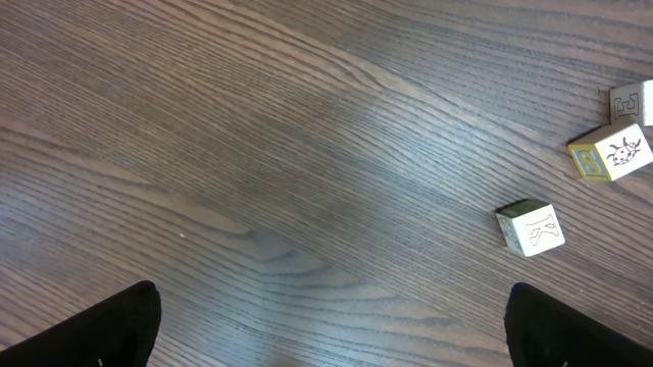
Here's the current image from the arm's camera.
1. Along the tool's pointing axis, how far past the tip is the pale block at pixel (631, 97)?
16.5 centimetres.
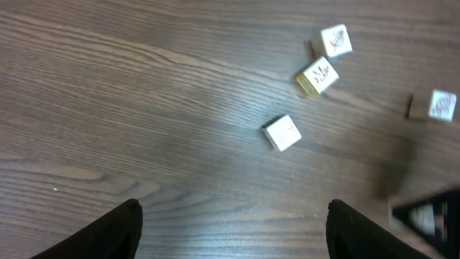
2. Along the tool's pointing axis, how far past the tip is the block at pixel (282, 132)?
16.1 centimetres.
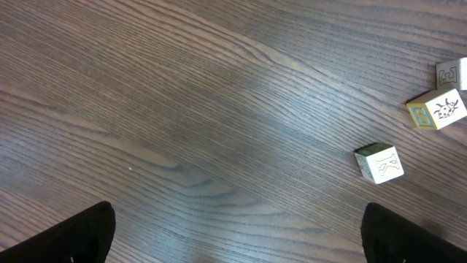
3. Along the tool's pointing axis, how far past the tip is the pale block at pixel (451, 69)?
16.5 centimetres.
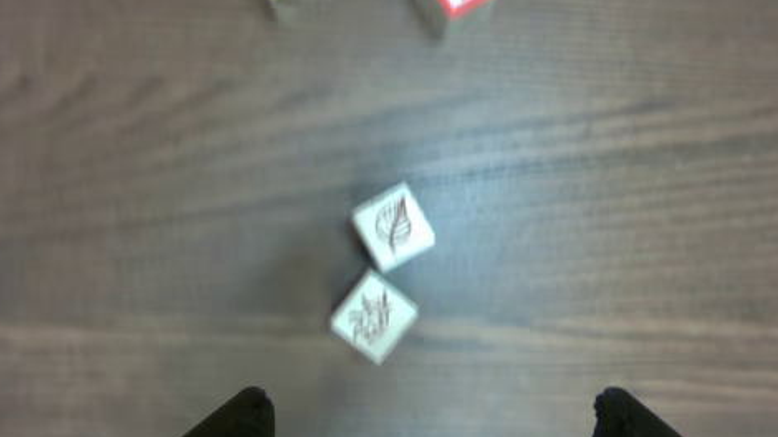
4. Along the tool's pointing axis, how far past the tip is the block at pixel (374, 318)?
13.2 centimetres.
